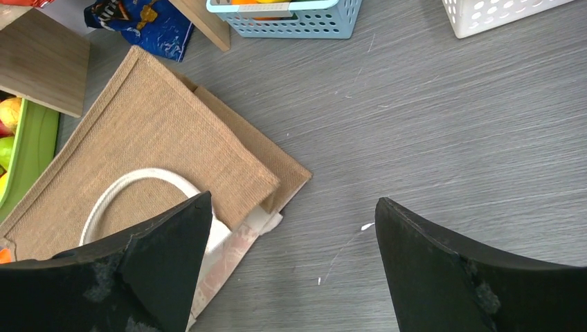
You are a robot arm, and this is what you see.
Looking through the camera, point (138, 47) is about 37.4 cm away.
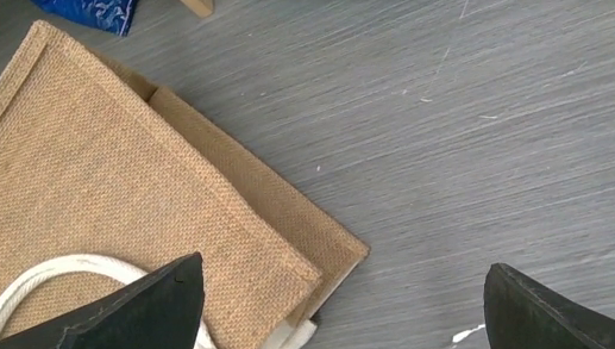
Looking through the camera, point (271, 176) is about 41.2 cm away.
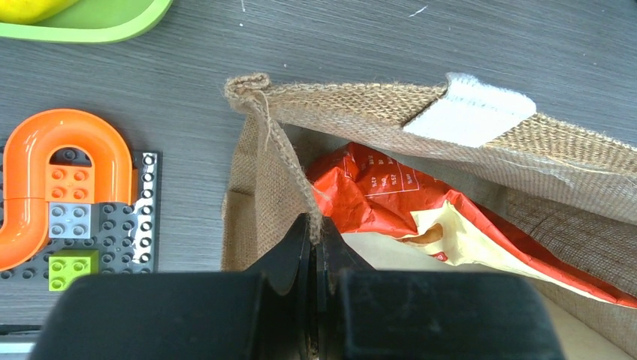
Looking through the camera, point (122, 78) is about 29.7 cm away.
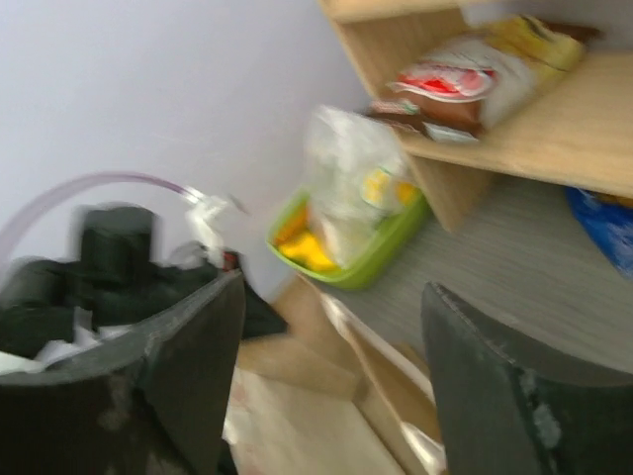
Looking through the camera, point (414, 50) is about 57.3 cm away.
